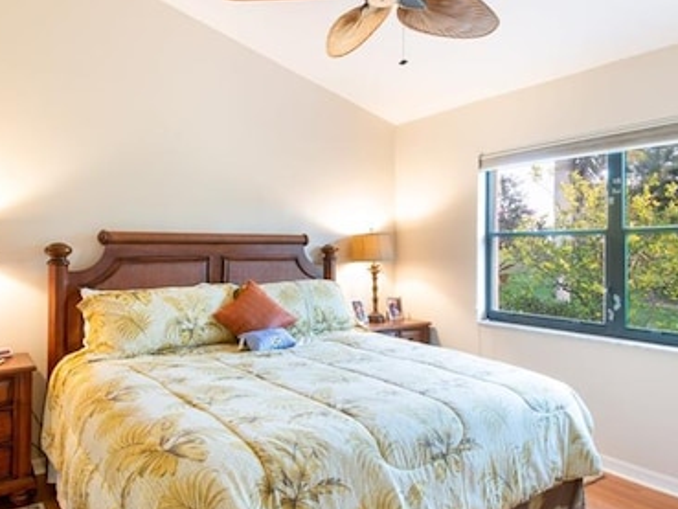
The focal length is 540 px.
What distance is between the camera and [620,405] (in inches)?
128

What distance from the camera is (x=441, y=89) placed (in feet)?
12.9

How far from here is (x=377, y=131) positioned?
460 cm

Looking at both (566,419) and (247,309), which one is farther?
(247,309)

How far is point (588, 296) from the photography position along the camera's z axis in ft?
11.5

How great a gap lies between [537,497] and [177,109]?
9.86ft

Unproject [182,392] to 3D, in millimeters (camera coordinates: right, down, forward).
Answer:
(-599, 524, 2032)

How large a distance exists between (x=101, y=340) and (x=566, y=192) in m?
2.99

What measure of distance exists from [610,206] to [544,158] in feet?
1.64

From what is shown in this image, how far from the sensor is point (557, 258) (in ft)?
12.1

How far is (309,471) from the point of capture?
1539 mm

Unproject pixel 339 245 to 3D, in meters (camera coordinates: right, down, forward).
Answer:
(-0.01, -0.08, 4.37)

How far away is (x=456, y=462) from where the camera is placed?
1.87 meters

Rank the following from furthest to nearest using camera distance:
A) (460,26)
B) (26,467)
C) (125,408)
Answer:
(26,467), (460,26), (125,408)

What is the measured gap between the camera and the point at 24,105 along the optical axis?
2990 mm

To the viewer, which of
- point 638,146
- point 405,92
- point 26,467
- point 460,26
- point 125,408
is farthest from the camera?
point 405,92

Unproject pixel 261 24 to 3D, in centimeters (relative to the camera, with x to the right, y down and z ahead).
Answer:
(-52, -153, 352)

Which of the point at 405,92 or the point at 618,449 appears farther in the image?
the point at 405,92

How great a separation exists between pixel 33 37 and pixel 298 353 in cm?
237

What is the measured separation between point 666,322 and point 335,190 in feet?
7.87

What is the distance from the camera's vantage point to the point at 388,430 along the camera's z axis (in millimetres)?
1764

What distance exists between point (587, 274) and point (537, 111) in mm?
1112

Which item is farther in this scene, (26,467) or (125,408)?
(26,467)
